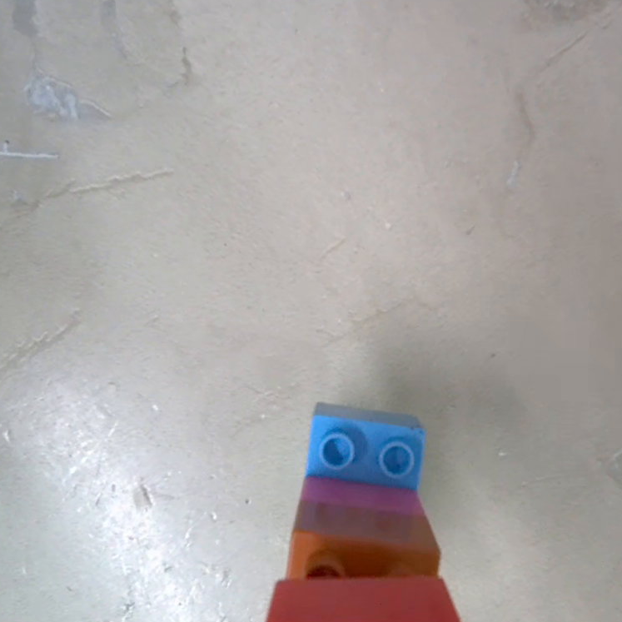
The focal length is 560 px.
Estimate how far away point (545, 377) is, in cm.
21.4
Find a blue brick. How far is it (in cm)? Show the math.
Pixel: (366, 445)
Edge pixels: (311, 438), (423, 454)
Apparent span = sqrt((423 - 311)^2 + (454 - 438)^2) = 113 px
Actual span ≈ 3.0 cm
Distance = focal length * actual span / apparent span = 560 * 3.0 / 113 = 14.9 cm
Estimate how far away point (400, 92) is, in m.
0.20
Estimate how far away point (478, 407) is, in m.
0.21
